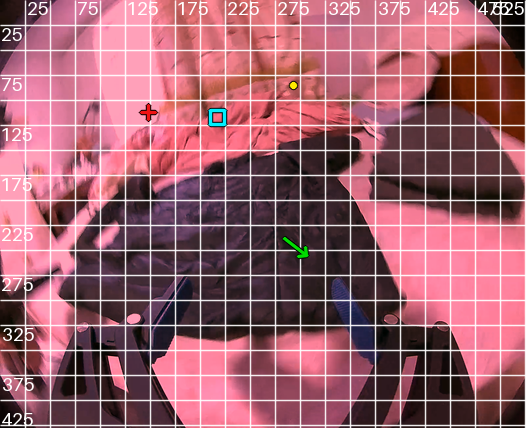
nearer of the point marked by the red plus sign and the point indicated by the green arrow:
the point indicated by the green arrow
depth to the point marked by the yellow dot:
111.8 centimetres
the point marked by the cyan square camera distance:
85.8 centimetres
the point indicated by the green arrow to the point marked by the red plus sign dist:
199.0 centimetres
